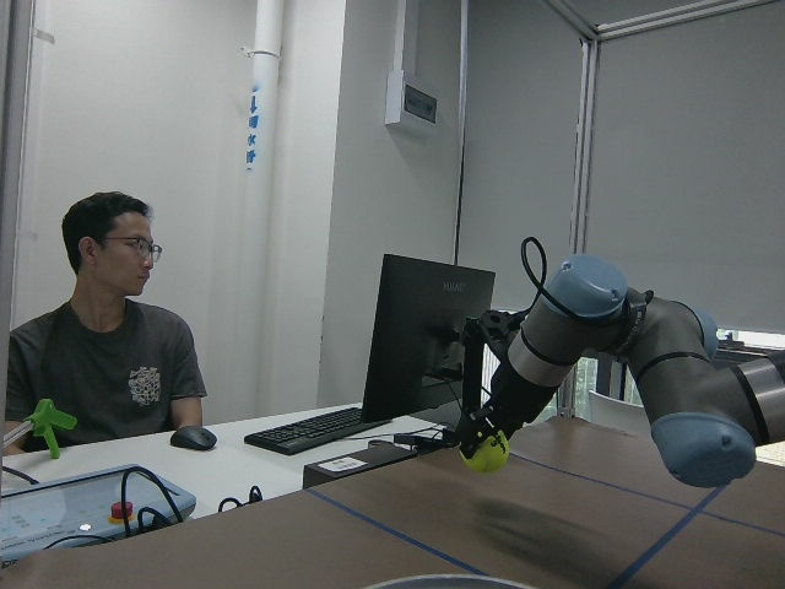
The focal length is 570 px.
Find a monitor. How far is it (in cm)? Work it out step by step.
Location: (423, 365)
Endpoints: (420, 411), (440, 263)
Size in the image = √((440 − 420)² + (411 − 263)²) = 149 px
Real size ≈ 31.6 cm
Depth = focal length × real size ÷ size in the image = 570 × 31.6 ÷ 149 = 120.9 cm
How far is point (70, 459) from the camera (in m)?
1.114
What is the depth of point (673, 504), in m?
0.834
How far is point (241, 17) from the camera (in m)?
2.594
